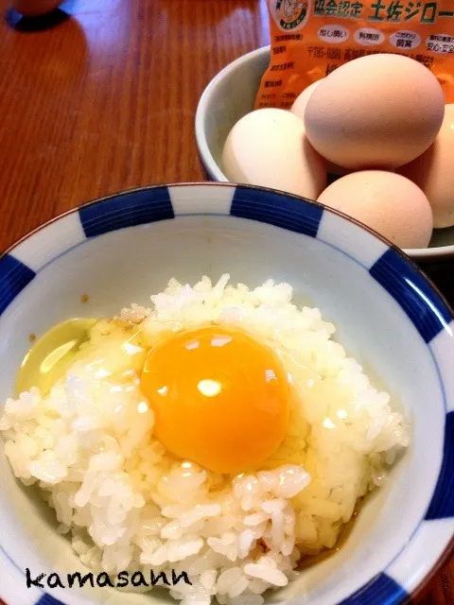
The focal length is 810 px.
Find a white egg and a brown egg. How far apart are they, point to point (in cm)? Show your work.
White egg: pixel (384, 205), depth: about 30.4 cm
Brown egg: pixel (375, 112), depth: about 30.9 cm
Offset in the image plane: about 3.6 cm
Depth offset = 30.9 - 30.4 = 0.5 cm
Total distance = sqrt(offset in the image plane^2 + depth offset^2) = sqrt(3.6^2 + 0.5^2) = 3.6 cm
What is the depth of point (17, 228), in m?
0.367
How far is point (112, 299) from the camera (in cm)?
30.7
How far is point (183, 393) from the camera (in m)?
0.267
